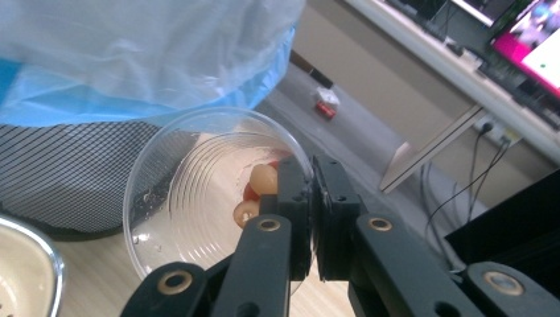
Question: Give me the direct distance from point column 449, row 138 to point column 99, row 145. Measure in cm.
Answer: 138.3cm

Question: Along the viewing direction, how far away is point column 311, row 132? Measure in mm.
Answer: 1636mm

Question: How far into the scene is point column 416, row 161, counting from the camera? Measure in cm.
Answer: 139.8cm

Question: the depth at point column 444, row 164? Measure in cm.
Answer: 133.9cm

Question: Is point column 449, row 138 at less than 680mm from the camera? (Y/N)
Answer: N

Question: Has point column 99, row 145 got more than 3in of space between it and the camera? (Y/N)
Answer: Y

